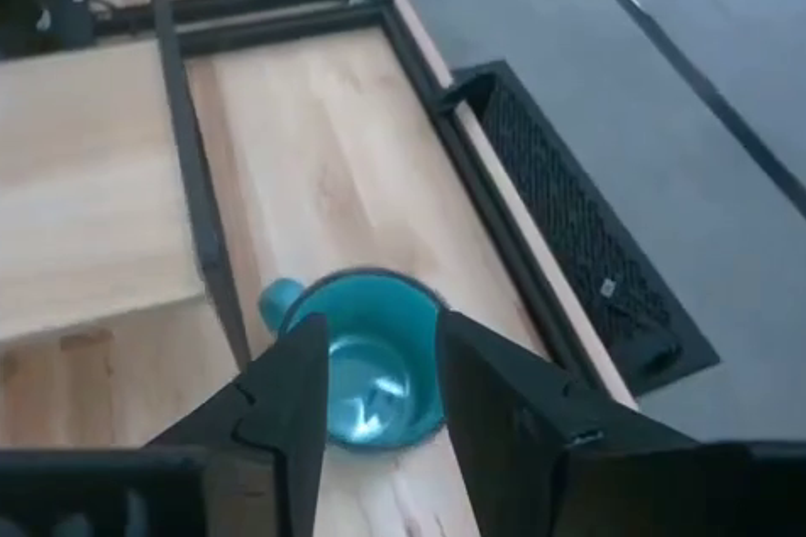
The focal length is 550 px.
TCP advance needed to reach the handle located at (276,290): 28 cm
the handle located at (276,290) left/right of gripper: Left
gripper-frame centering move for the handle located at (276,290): Left by 5 cm; down by 13 cm
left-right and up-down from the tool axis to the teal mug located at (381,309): Right by 2 cm; down by 12 cm
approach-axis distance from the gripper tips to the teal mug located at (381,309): 24 cm
